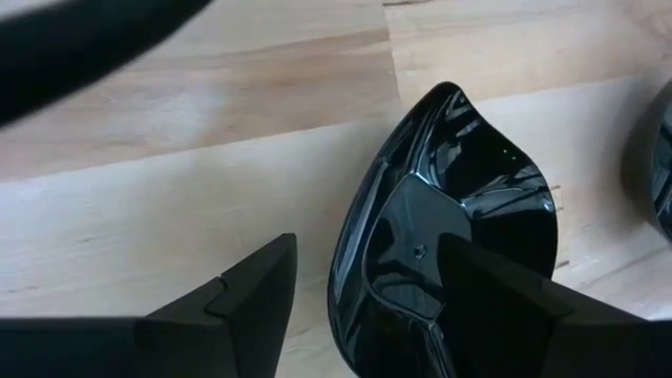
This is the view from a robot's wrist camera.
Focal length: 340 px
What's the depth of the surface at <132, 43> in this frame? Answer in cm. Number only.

9.3

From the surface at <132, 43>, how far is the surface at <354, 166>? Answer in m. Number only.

0.074

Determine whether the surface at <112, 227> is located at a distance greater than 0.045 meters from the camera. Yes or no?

yes

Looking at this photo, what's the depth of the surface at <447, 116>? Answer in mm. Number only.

101

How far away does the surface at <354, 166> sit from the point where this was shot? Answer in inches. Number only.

4.7

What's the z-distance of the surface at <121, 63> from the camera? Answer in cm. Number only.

9.2

